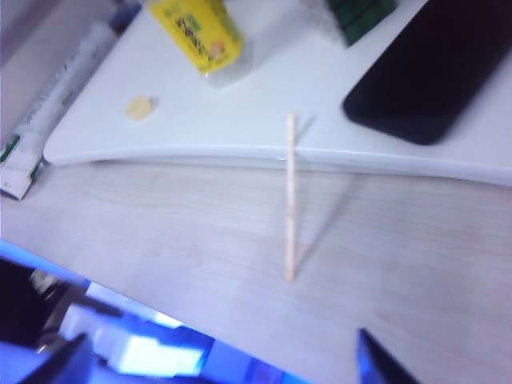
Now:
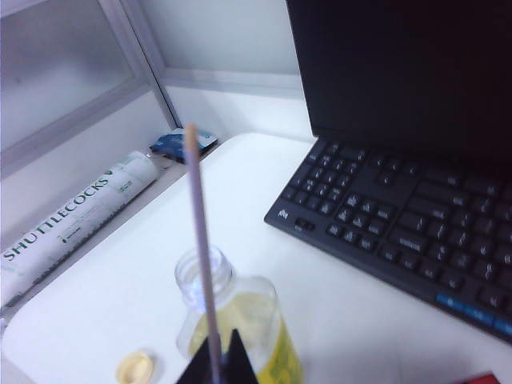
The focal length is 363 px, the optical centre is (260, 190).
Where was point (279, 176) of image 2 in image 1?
out of view
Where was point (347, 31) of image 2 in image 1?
out of view
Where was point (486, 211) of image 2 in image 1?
out of view
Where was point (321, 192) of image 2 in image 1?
out of view
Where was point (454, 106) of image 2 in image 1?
out of view
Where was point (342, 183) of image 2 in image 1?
out of view
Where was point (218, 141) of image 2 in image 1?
out of view
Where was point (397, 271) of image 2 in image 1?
out of view
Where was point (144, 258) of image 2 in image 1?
[124, 69]
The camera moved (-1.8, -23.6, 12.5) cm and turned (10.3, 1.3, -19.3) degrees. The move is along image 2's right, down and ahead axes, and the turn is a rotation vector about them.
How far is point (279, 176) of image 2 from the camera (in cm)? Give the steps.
In image 1: out of view, so can't triangulate
Depth by eye ≈ 53.4 cm
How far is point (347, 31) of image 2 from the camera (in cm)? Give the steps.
In image 1: out of view, so can't triangulate
Depth by eye ≈ 33.2 cm
